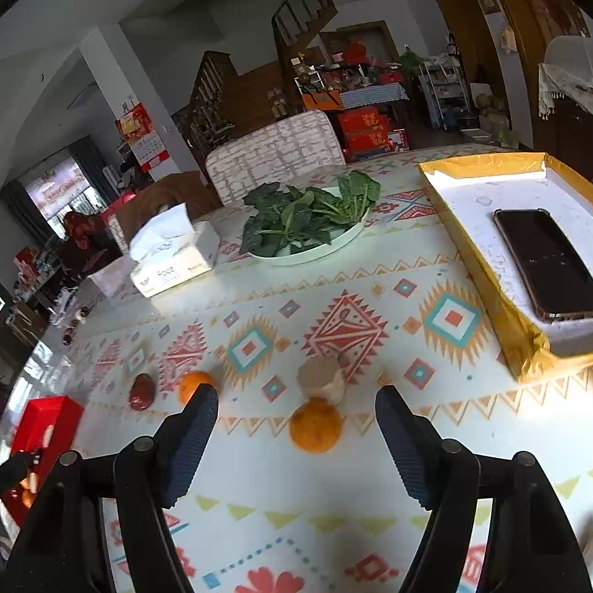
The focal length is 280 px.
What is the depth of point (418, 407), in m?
0.161
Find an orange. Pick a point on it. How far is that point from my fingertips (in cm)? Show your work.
Where the fingertips would meet: pixel (297, 392), depth ≈ 12.9 cm
Orange: pixel (316, 423), depth ≈ 15.8 cm
Forward = object depth − fingertip depth = 15.8 − 12.9 = 2.9 cm
Right of the fingertips ≈ 1.1 cm
Down from the fingertips ≈ 2.8 cm
Distance = √(forward² + right² + down²) = √(2.9² + 1.1² + 2.8²) = 4.2 cm
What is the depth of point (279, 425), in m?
0.192
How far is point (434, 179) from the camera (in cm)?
30.7
